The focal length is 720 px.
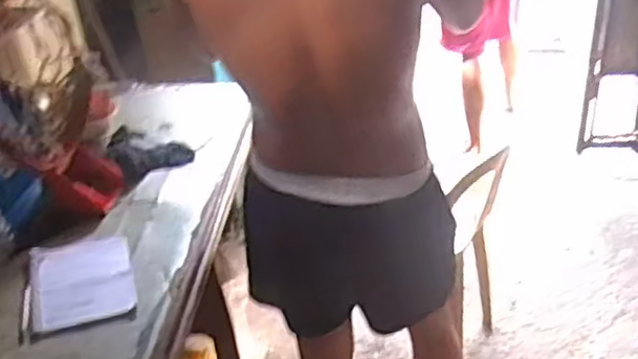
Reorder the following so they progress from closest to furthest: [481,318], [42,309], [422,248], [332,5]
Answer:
1. [332,5]
2. [42,309]
3. [422,248]
4. [481,318]

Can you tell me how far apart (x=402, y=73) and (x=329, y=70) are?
0.120 metres

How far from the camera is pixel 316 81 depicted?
102.8 centimetres

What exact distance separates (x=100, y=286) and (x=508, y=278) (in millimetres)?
1309

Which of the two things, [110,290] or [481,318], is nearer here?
[110,290]

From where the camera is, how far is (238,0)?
97.2 centimetres

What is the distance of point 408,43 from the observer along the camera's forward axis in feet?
3.397

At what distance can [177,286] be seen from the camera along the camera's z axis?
3.985 ft

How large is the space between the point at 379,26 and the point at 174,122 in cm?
81.7

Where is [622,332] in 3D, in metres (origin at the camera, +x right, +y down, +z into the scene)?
(0.872, 0.440, 1.992)

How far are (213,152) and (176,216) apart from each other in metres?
0.256

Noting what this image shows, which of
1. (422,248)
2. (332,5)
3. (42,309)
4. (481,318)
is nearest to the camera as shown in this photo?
(332,5)

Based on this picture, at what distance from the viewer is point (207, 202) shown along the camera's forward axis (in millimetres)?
1420

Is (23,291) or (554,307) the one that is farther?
(554,307)

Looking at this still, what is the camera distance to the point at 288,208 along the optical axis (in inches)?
54.86

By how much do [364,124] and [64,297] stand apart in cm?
55.2

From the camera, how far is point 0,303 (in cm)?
118.3

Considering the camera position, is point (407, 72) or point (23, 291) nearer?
point (407, 72)

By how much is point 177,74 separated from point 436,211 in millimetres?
1148

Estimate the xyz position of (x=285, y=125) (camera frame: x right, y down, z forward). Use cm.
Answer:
(-4.9, -8.1, 108.6)

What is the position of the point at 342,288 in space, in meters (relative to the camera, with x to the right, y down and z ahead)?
(0.046, 0.213, 1.411)

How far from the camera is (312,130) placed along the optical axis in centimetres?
109.4

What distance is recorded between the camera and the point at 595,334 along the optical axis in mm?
1995
